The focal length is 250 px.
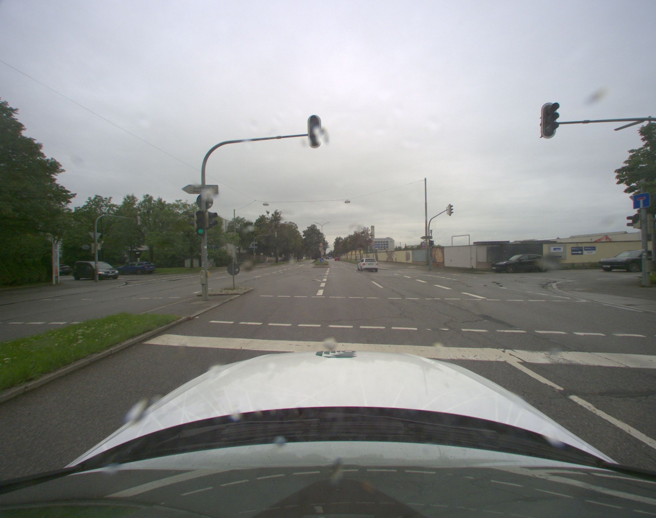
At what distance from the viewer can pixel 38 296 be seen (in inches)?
480

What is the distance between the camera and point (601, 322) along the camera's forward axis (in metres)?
5.65

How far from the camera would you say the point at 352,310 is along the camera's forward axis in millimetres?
7087

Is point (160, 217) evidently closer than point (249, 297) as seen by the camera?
No

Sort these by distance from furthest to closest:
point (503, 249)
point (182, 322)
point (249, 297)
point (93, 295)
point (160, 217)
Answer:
1. point (160, 217)
2. point (503, 249)
3. point (93, 295)
4. point (249, 297)
5. point (182, 322)

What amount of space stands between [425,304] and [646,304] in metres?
6.38

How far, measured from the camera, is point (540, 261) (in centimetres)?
2142

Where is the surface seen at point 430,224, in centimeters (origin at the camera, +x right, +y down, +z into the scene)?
(1042, -346, 2622)

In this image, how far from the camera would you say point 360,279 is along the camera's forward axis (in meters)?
17.0

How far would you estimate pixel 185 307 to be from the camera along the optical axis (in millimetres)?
7706

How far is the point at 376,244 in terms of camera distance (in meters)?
39.5

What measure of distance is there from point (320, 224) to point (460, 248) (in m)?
41.3

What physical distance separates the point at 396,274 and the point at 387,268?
808 centimetres

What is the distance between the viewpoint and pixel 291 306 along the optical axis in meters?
7.67

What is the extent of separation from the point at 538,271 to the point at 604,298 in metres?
15.6

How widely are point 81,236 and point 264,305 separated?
4199 centimetres

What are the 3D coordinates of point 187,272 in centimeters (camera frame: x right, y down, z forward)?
(-1970, 204, 3335)

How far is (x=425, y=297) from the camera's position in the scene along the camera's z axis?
9.13 meters

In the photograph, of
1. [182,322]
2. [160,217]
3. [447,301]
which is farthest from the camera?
[160,217]

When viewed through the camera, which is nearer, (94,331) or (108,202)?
(94,331)

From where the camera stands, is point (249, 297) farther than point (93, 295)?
No

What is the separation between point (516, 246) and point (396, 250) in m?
22.8

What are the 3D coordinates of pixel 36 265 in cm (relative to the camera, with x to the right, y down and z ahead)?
(-1931, 51, 1599)
